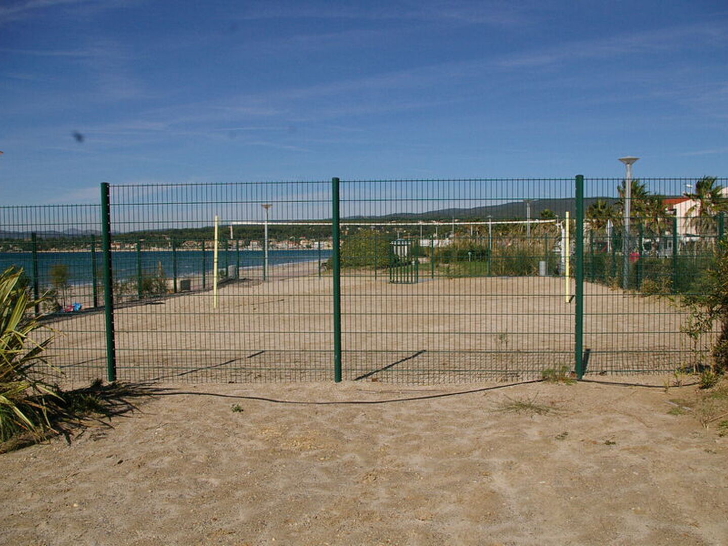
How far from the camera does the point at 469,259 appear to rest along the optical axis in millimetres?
8995

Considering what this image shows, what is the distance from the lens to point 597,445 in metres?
5.74

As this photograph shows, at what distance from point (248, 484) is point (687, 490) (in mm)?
3356

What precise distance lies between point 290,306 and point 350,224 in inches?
363

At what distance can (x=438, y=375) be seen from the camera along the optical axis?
8.51m

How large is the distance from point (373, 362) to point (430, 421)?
9.89ft

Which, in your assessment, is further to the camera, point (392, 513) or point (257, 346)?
point (257, 346)

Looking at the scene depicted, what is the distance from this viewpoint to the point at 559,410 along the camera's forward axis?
6801 mm

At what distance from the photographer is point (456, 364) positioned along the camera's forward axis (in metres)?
9.28

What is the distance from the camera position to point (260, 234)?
32.3ft

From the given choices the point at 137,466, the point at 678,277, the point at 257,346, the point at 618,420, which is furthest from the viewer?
the point at 257,346

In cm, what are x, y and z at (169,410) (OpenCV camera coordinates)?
(-213, 150, 698)

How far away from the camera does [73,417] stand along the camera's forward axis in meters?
6.56

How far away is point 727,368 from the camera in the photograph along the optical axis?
7.42 m

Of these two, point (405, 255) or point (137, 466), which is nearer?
point (137, 466)

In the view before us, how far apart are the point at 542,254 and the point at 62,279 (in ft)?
27.7

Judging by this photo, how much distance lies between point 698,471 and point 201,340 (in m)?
8.65

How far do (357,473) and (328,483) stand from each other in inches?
11.5

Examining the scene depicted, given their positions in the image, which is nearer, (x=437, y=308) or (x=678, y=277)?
(x=678, y=277)

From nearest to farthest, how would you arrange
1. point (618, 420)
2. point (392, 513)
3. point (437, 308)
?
point (392, 513) → point (618, 420) → point (437, 308)

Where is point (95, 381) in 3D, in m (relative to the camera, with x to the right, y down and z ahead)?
(-3.24, 1.32, 7.73)

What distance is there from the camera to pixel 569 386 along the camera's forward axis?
25.1ft

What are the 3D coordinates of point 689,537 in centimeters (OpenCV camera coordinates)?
(208, 169, 407)
